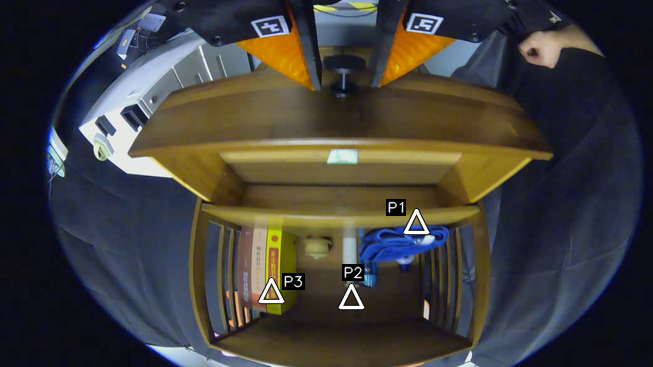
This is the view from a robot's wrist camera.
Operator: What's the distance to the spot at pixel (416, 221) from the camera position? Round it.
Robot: Looks like 38 cm.
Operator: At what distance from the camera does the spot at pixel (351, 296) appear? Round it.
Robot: Depth: 59 cm.
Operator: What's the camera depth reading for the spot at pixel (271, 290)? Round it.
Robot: That's 46 cm.
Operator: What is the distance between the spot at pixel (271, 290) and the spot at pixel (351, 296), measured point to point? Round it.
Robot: 28 cm
